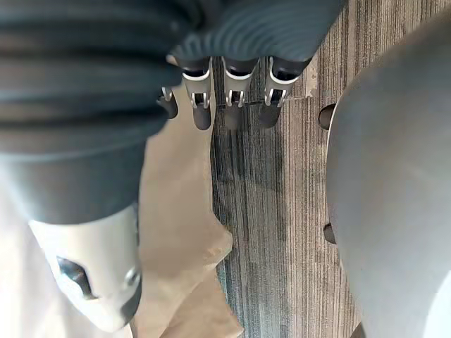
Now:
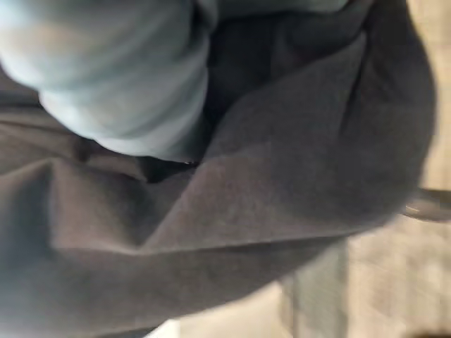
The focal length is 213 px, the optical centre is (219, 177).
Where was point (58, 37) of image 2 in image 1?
out of view
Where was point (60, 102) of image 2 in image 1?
out of view
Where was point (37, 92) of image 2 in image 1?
out of view
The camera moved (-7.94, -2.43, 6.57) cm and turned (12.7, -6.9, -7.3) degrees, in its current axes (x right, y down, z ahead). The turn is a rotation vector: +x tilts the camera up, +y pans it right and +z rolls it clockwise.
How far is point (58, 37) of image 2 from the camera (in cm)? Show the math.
In image 1: out of view, so can't triangulate
Depth ≈ 4.6 cm
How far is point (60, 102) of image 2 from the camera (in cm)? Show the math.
In image 1: out of view, so can't triangulate
Depth ≈ 6.3 cm
